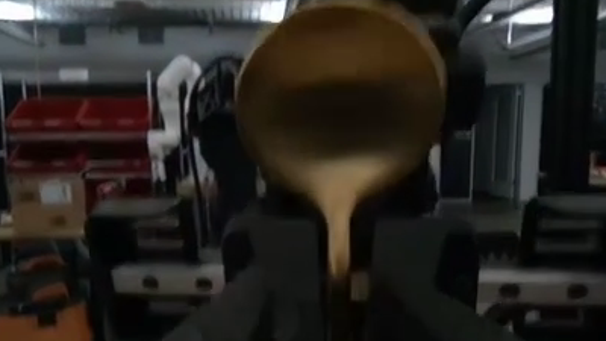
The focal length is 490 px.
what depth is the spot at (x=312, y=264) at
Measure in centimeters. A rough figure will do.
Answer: Approximately 13 cm.
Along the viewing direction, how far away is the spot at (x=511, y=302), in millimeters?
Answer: Approximately 161 mm.
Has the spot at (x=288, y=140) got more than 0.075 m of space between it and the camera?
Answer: Yep.
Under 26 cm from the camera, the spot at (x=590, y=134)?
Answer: Nope.
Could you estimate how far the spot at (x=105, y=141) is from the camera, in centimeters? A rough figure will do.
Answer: Approximately 350 cm.
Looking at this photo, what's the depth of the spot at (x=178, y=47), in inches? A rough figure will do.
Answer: Approximately 187 in.
